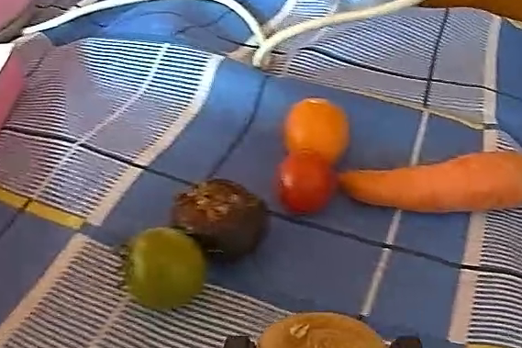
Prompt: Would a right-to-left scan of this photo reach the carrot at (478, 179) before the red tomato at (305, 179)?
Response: Yes

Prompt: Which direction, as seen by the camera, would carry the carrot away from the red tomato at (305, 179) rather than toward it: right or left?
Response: Right

